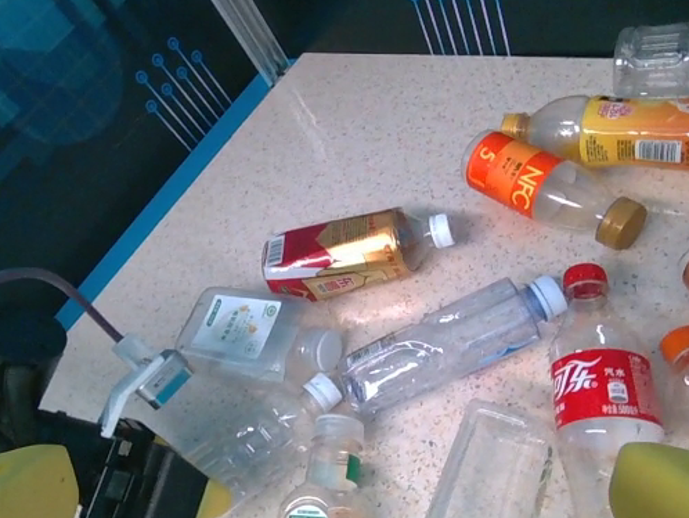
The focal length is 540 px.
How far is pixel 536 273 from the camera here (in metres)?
0.467

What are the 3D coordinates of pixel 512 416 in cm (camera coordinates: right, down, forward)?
(10.8, 10.1, 34.6)

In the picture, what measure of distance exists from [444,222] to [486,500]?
237 mm

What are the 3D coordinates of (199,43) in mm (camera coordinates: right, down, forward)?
(-224, -334, 838)

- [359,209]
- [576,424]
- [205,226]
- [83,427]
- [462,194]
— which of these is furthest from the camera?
[205,226]

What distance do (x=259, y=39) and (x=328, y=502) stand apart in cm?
75.1

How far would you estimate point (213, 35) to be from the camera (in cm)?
85.1

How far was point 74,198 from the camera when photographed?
754 mm

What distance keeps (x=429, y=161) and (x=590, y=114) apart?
0.599 ft

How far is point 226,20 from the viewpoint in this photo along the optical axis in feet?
2.811

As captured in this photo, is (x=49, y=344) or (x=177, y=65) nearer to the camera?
(x=49, y=344)

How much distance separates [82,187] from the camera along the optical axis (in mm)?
760

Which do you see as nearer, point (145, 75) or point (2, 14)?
point (2, 14)

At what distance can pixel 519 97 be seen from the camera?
1.989ft

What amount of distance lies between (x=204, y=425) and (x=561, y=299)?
34.8 cm

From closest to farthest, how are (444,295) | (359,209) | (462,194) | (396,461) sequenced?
(396,461) → (444,295) → (462,194) → (359,209)

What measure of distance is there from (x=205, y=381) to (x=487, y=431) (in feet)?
1.032

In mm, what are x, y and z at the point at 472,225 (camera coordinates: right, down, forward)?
(124, -33, 529)

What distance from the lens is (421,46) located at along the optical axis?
0.731 m

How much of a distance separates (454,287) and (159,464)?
0.286 metres

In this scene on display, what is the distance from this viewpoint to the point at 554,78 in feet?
1.974

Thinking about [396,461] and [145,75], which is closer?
[396,461]

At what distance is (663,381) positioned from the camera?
1.227ft
